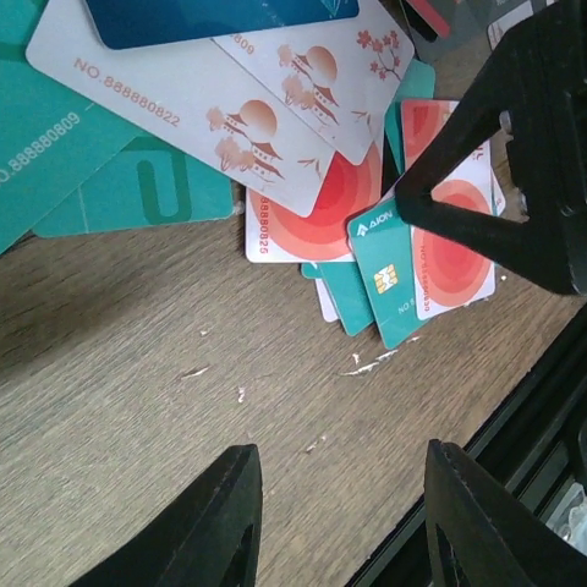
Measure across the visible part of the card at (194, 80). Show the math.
Real span ≈ 3.1 cm
Edges: (162, 138), (215, 44)
Apparent span = √((215 - 162)² + (138 - 44)²) = 108 px
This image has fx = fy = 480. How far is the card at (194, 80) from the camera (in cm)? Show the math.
Distance = focal length × real span / apparent span = 480 × 3.1 / 108 = 13.8 cm
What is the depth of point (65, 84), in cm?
11.5
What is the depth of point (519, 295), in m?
0.247
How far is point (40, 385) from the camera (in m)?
0.124
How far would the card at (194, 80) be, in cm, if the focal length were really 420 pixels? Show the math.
Distance = focal length × real span / apparent span = 420 × 3.1 / 108 = 12.1 cm
